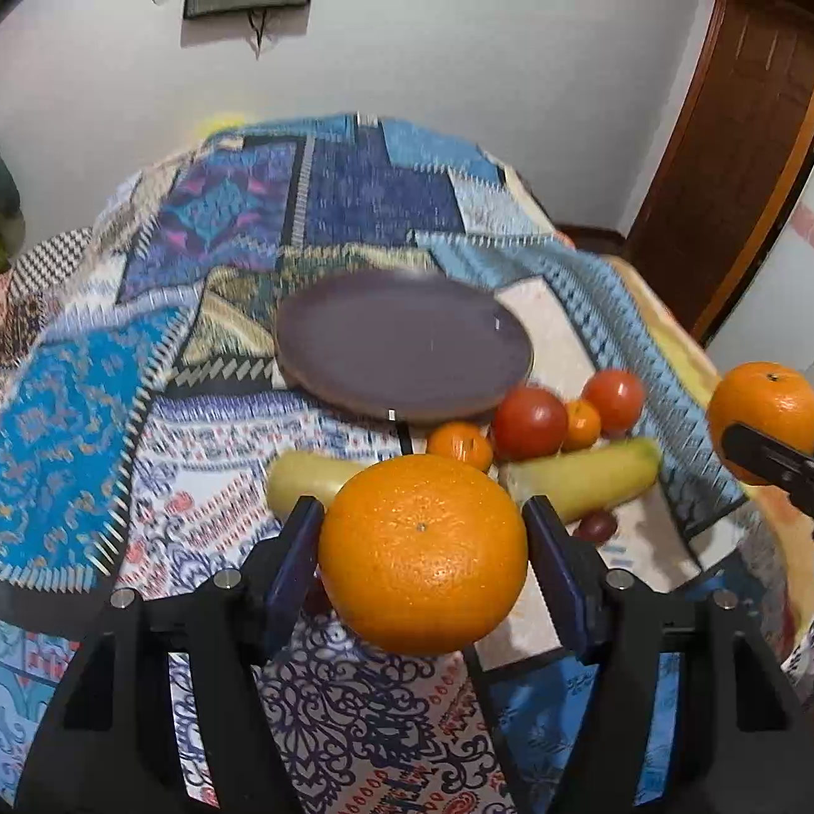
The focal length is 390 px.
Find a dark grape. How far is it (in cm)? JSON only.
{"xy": [597, 526], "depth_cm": 19.0}
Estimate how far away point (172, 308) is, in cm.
28.4
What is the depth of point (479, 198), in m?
0.491
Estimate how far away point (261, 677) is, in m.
0.119
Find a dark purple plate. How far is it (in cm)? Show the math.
Pixel: (402, 350)
Opposite edges: (276, 335), (533, 359)
Size in pixels = √((533 - 276)² + (359 - 335)²) = 258 px
Real size ≈ 18.7 cm
Depth = focal length × real size / size in pixels = 390 × 18.7 / 258 = 28.3 cm
